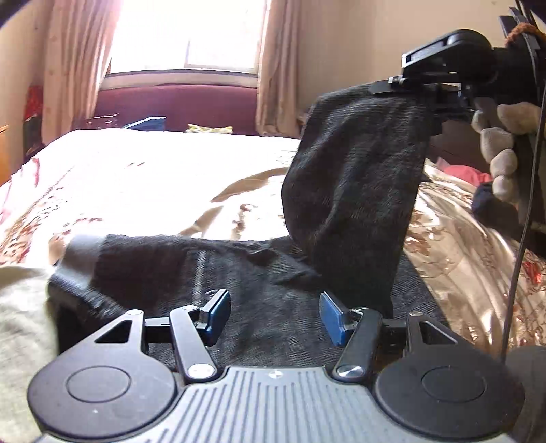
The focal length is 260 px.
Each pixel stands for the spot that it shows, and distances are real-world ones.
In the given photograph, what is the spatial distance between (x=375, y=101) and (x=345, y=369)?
22.0 centimetres

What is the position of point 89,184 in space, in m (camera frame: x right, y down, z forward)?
(-0.410, -0.120, 0.450)

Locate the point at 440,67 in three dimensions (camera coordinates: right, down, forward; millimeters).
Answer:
(146, -150, 150)

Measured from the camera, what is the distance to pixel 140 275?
0.21m

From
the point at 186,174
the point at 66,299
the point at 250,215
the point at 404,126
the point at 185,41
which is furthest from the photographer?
the point at 185,41

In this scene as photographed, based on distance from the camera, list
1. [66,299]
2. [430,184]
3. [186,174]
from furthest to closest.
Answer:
[430,184] → [186,174] → [66,299]

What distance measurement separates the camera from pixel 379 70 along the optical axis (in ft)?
5.50

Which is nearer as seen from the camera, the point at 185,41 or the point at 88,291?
the point at 88,291

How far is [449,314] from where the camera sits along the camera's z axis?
27.7 cm

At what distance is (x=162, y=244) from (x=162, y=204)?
0.20 m

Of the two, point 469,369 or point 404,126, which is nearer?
point 469,369

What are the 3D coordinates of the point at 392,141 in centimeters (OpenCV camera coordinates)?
(9.9, -8.0, 18.6)

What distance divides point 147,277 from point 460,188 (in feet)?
3.59

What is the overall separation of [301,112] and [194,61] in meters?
1.15

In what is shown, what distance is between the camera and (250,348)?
0.20 meters

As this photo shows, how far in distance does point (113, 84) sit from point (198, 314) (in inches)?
94.75

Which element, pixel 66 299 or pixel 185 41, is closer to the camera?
pixel 66 299

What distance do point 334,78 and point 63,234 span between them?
2467 mm

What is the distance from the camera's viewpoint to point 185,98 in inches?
71.24

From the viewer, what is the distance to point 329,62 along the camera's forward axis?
1944mm

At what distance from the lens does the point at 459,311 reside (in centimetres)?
28.3

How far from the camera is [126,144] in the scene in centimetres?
76.6

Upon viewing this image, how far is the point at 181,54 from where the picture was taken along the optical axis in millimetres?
1836
